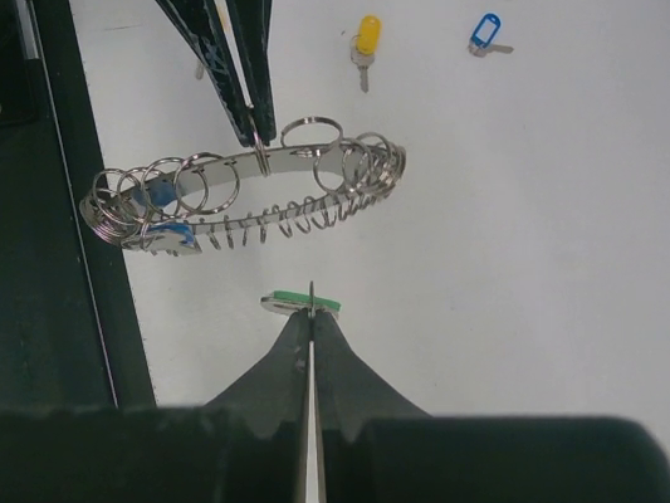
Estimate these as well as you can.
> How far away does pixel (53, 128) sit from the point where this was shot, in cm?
46.1 cm or so.
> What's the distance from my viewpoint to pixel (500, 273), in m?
That's 0.520 m.
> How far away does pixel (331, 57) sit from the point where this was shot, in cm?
53.1 cm from the camera.
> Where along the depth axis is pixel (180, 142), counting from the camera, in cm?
48.3 cm from the camera.
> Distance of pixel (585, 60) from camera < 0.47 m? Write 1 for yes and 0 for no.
0
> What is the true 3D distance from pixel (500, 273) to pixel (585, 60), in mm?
roughly 284 mm
